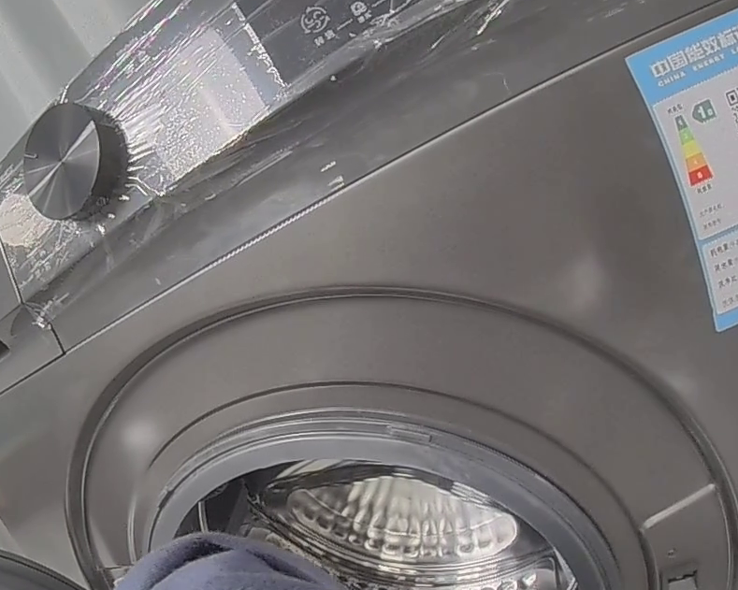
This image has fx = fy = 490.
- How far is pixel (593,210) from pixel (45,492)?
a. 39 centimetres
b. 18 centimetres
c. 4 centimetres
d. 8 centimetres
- a
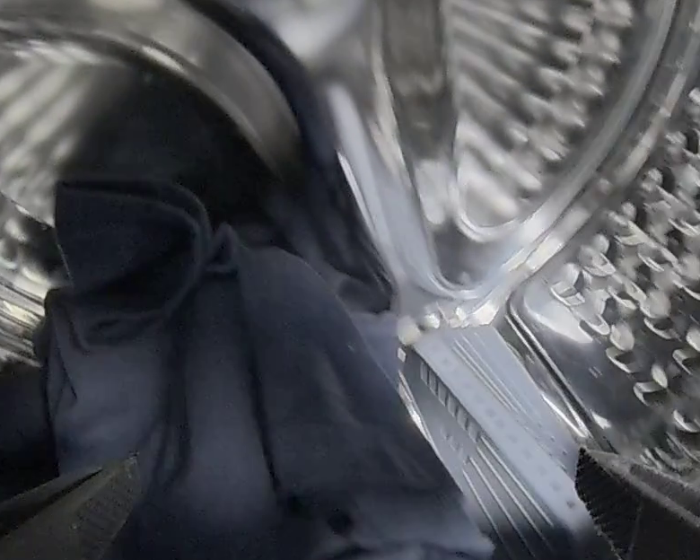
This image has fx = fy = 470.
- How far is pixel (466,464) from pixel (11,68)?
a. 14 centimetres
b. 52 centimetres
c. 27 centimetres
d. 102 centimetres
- c
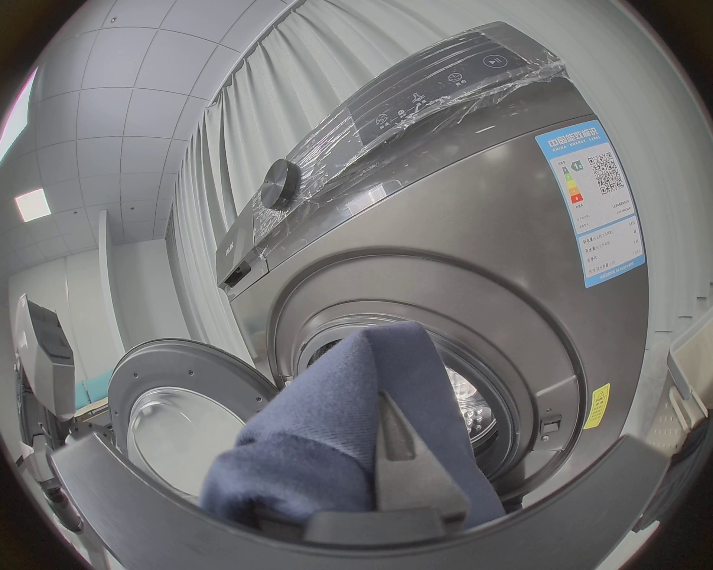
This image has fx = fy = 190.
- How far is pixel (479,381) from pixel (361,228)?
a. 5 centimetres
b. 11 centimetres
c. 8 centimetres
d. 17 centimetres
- d
